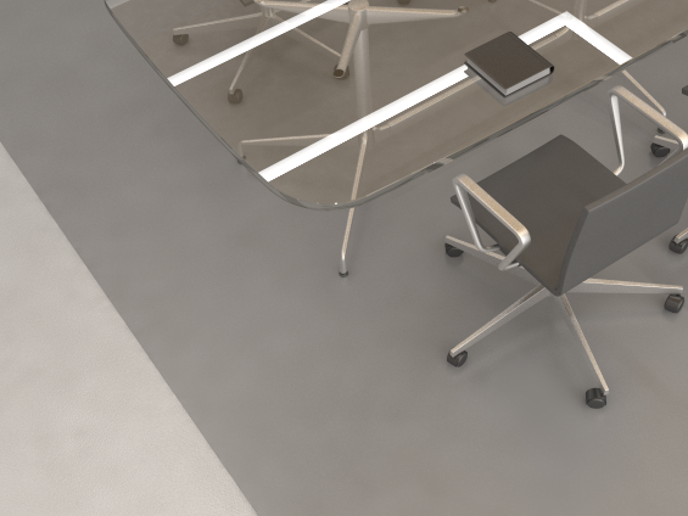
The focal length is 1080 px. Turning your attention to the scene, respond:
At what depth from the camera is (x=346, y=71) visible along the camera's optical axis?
302 centimetres

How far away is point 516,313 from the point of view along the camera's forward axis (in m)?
3.24

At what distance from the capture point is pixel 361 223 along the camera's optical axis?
362cm

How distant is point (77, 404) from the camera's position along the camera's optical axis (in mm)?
3222

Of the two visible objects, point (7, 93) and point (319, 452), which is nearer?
point (319, 452)

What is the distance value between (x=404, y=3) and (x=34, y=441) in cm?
169

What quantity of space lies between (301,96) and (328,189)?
36 cm

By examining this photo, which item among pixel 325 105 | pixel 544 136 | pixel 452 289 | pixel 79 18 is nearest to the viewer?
pixel 325 105

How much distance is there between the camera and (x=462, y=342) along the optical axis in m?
3.18

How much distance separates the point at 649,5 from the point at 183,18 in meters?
1.34

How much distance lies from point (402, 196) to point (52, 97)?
1.45 m

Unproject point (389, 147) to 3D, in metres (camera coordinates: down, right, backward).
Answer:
(-0.28, 0.11, -2.82)

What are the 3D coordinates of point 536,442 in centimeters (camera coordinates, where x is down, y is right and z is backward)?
(52, 54, -305)

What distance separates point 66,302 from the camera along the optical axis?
348 cm

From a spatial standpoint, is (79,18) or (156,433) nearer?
(156,433)

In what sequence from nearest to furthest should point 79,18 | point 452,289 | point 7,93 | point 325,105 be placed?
point 325,105 < point 452,289 < point 7,93 < point 79,18

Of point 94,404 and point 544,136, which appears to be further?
point 544,136

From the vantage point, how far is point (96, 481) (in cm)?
305

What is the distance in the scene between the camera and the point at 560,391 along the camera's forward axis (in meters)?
3.16

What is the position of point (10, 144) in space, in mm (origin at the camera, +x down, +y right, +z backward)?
(-426, -1246, -3979)

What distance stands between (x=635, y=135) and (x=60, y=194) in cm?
201

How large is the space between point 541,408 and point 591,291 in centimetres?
41

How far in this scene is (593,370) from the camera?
122 inches
